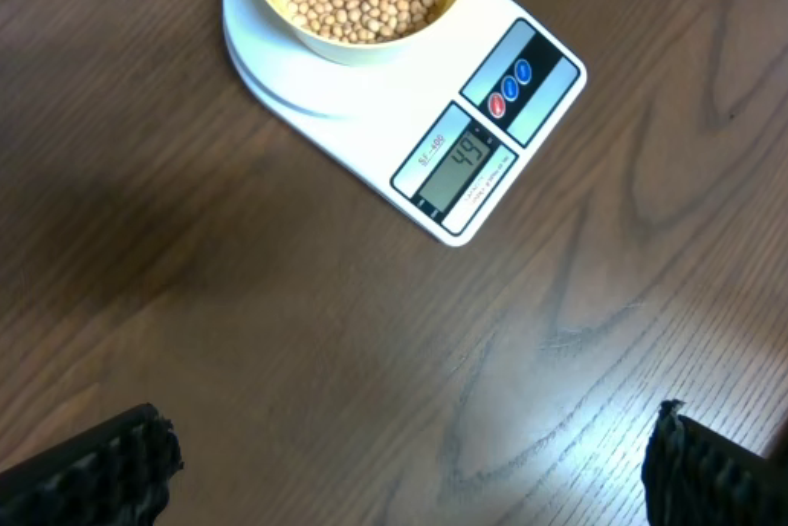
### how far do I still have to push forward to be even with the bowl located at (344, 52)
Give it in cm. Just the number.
21.3

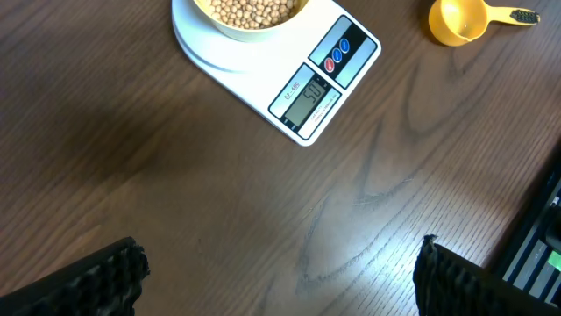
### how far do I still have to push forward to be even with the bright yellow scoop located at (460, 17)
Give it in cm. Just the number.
30.7

